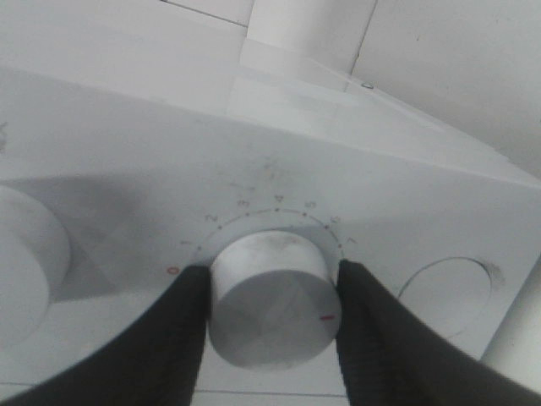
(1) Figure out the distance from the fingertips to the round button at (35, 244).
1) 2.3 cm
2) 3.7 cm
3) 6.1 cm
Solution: 3) 6.1 cm
